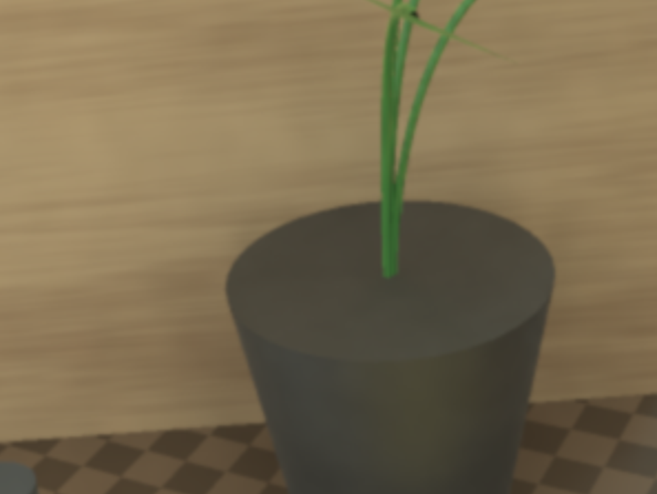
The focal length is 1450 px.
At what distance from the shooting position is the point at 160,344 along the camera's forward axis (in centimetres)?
74.5

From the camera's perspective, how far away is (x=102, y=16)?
66.2 centimetres

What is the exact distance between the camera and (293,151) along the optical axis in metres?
0.698

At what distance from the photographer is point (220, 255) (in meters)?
0.723

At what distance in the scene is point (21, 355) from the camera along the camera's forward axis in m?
0.745

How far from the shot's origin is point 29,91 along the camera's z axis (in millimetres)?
677
